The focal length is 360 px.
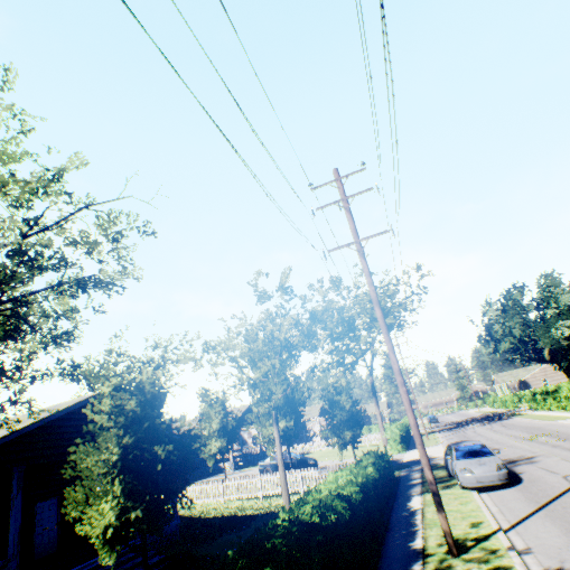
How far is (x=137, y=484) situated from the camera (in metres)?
8.80

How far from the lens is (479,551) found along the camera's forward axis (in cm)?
833

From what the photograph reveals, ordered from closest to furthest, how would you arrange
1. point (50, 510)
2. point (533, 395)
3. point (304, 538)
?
point (304, 538), point (50, 510), point (533, 395)

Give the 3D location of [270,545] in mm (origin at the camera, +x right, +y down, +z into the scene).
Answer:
(-241, 4545, 6049)

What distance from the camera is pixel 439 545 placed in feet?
30.2

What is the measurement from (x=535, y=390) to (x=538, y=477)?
64.0m

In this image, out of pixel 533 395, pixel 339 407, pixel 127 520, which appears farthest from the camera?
pixel 533 395

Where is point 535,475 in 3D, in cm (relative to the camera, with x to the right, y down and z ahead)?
(1047, 797, 1432)

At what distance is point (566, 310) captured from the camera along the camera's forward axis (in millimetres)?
36949

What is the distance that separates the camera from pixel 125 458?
8.96 meters

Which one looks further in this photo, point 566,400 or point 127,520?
point 566,400

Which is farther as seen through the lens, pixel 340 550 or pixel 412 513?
pixel 412 513

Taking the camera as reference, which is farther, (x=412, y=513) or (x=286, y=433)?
(x=286, y=433)

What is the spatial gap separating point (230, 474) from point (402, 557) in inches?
1100

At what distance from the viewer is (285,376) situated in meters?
25.4

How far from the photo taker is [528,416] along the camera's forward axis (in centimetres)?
3880

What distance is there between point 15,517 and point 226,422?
15.5 metres

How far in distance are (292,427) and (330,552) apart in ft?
54.8

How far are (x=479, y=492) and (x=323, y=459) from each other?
23277 millimetres

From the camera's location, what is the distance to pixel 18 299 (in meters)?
6.01

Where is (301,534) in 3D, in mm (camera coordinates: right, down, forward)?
(311, 4474, 6212)

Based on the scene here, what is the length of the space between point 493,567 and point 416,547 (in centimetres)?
253

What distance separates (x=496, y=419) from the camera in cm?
4491
